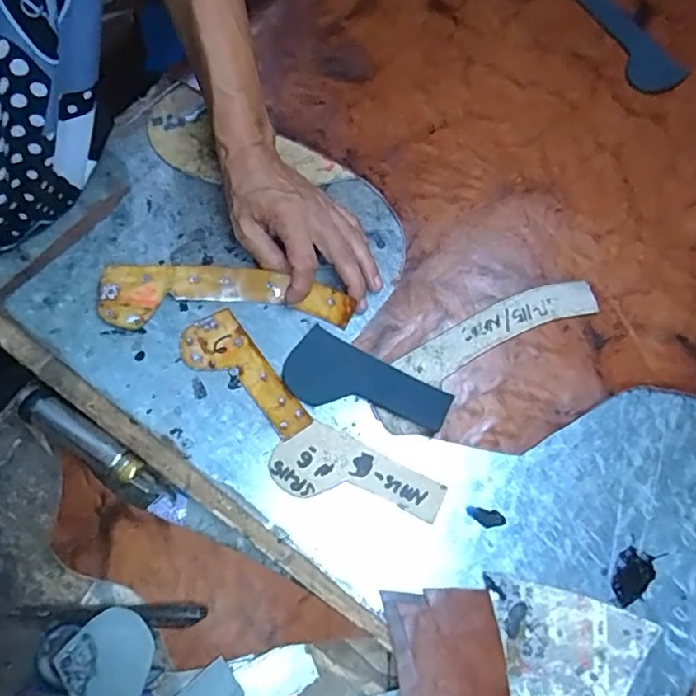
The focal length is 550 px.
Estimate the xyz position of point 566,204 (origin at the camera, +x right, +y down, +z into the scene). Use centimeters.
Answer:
(19.8, -13.1, 49.1)

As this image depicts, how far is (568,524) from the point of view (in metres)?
0.410

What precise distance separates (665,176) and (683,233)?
0.207ft

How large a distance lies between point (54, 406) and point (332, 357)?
0.212 m

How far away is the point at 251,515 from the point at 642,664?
283 millimetres

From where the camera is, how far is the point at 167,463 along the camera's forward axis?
1.335 ft

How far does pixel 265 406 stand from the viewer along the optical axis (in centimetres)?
42.3

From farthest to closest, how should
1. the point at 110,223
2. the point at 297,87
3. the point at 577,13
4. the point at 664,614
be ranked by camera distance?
the point at 577,13 > the point at 297,87 > the point at 110,223 > the point at 664,614

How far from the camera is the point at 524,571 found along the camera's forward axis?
15.59 inches

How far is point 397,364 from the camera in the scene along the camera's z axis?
1.445 ft

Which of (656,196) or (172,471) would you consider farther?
(656,196)

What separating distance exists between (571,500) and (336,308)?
231 mm

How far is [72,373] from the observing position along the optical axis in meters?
0.418

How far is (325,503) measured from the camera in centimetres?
40.3

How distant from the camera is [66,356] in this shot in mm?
418

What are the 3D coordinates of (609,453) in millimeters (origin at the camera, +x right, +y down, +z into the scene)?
(202, 81, 427)

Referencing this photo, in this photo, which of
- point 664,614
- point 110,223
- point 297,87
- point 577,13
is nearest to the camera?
point 664,614

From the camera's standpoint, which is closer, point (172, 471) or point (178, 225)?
point (172, 471)

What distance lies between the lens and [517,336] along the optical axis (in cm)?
45.2

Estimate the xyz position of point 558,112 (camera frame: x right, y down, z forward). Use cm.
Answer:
(20.9, -23.3, 53.2)

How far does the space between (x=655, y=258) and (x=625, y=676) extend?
0.327 meters

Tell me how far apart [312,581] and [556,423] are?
21.8cm
